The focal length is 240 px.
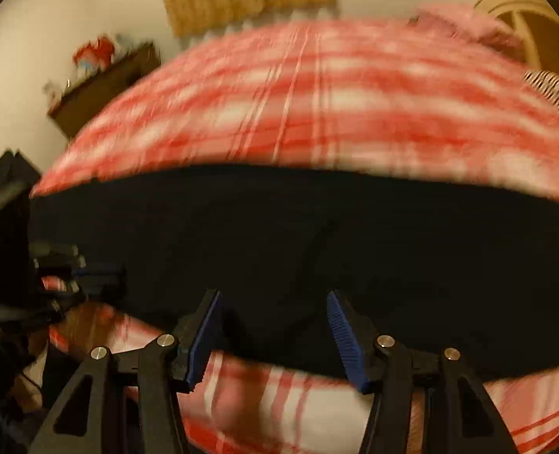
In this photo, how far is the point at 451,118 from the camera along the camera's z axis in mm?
215

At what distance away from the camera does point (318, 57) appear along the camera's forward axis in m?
0.420

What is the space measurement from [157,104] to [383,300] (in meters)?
0.597

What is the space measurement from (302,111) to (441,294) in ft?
0.837

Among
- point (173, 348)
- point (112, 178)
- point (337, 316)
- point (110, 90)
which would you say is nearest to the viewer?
point (173, 348)

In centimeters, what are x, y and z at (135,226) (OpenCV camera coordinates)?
(-14.7, -0.1, 21.3)

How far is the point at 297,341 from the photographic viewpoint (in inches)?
4.89

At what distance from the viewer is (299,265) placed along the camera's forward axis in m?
0.150

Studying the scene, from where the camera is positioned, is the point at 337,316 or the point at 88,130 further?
the point at 88,130

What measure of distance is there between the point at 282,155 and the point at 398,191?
113 millimetres

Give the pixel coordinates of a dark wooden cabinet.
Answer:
(105,85)

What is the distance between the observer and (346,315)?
91 mm

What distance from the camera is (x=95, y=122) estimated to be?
531mm

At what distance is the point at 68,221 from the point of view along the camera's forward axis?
0.257m

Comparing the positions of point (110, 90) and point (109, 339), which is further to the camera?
point (110, 90)

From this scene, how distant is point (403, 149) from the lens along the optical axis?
0.621ft

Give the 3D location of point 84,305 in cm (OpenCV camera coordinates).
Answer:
(-22.1, 8.8, 19.2)

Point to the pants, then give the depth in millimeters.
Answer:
(310,236), 161 millimeters

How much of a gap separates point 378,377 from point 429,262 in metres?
0.093
